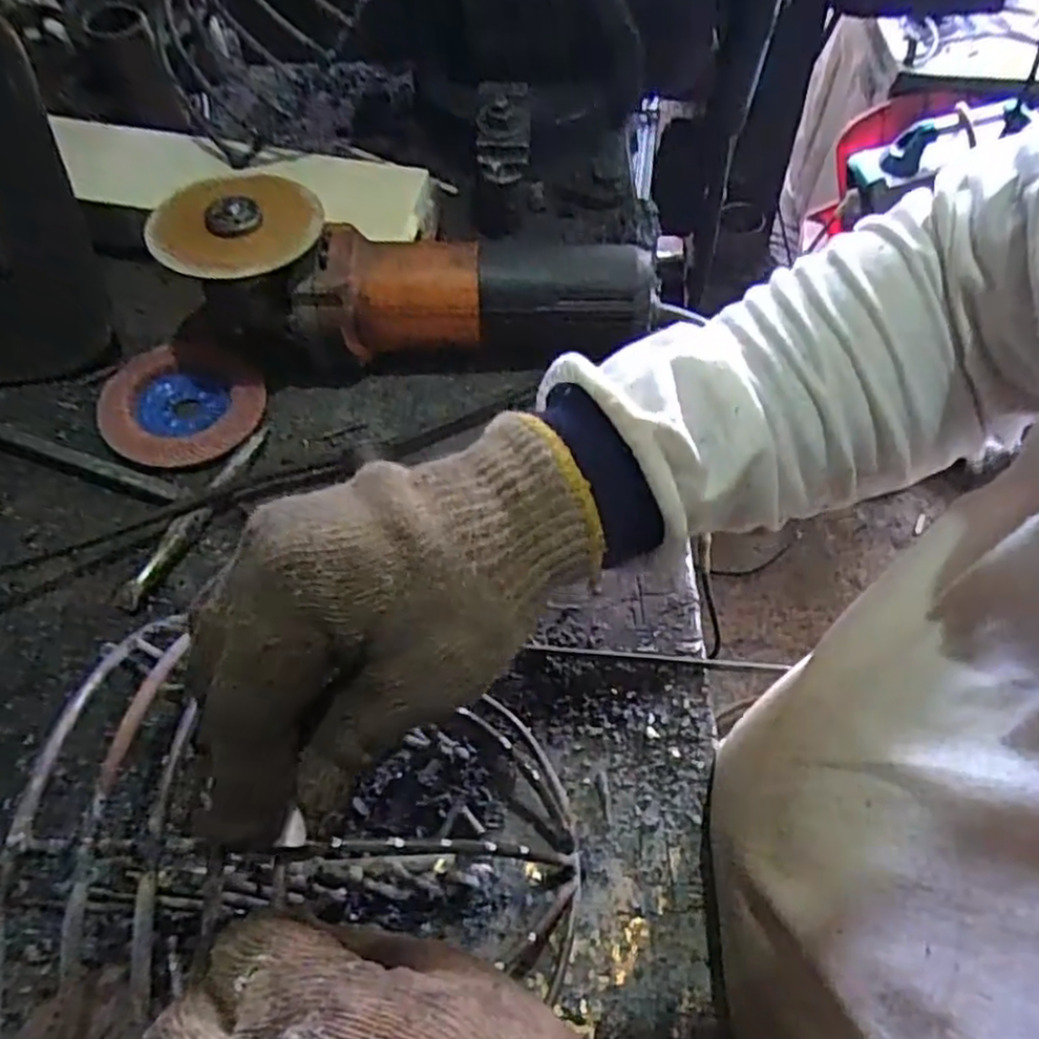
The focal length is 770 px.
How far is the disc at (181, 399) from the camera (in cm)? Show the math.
Edge pixels: (95, 405), (267, 405)
Physical size ≈ 10.6 cm
Size in pixels = 267 - 95 = 172 px
Distance = focal length * physical size / size in pixels = 770 * 10.6 / 172 = 47.5 cm
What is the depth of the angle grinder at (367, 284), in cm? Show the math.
Edge pixels: (142, 233), (642, 335)
Physical size ≈ 31.0 cm
Size in pixels = sqrt((642 - 142)^2 + (335 - 233)^2) = 510 px
Distance = focal length * physical size / size in pixels = 770 * 31.0 / 510 = 46.8 cm
